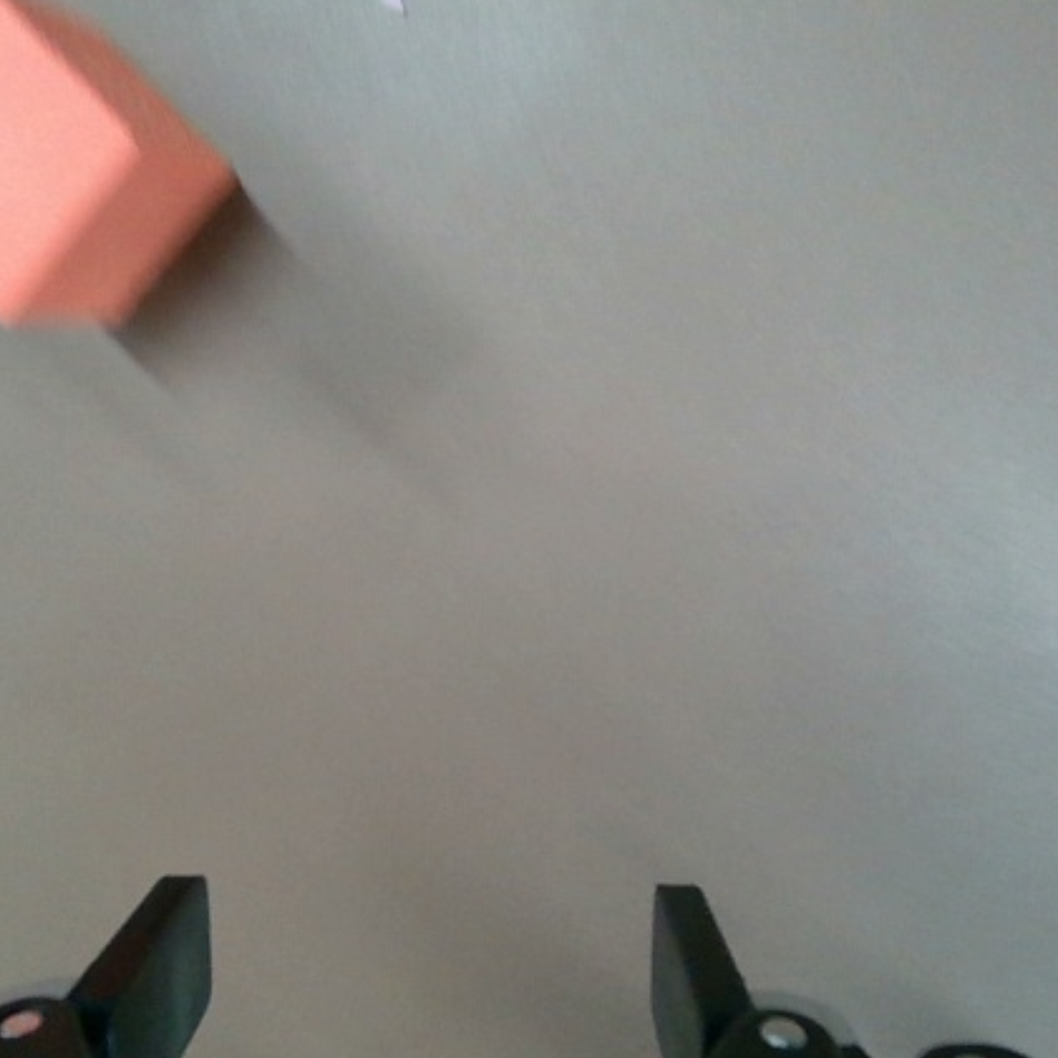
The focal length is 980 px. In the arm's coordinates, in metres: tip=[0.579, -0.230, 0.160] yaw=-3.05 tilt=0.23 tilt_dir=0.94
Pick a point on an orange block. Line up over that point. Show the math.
Orange block: pixel (6, 132)
Going straight down, the gripper lands at: (537, 643)
Gap right in the picture ~ -0.129 m
Gap up in the picture ~ 0.151 m
Picture right, in the arm's axes = (cos(yaw), sin(yaw)) = (cos(-3.05), sin(-3.05)) = (-0.996, -0.091)
Picture up, in the arm's axes = (-sin(yaw), cos(yaw)) = (0.091, -0.996)
Move = gap right * picture right + gap up * picture up = -0.129 * (-0.996, -0.091) + 0.151 * (0.091, -0.996) = (0.142, -0.139) m
Goal = tip + move = (0.579, -0.230) + (0.142, -0.139) = (0.721, -0.369) m
Distance to move = sqrt(0.142**2 + (-0.139)**2) = 0.199 m
Already lined up (within 0.02 m)? 0.199 >= 0.02, so no
